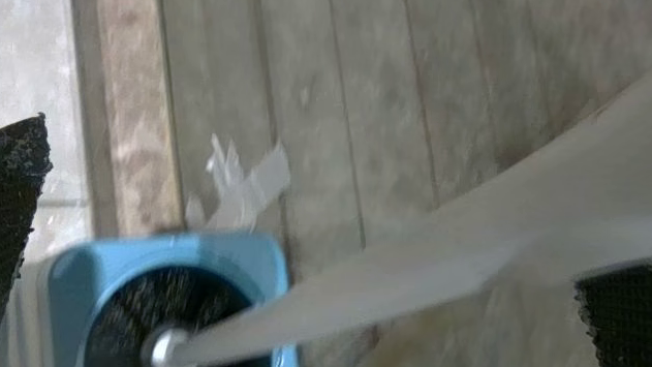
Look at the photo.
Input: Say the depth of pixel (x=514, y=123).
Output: 64.1 cm.
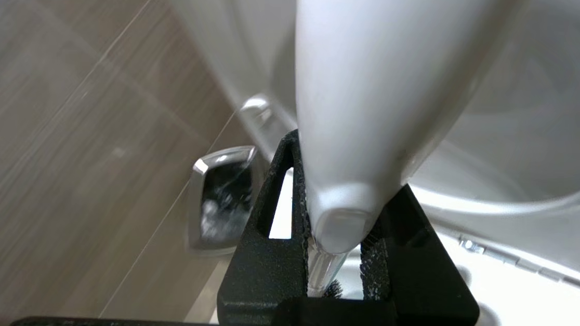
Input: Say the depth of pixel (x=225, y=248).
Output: 65.8 cm.
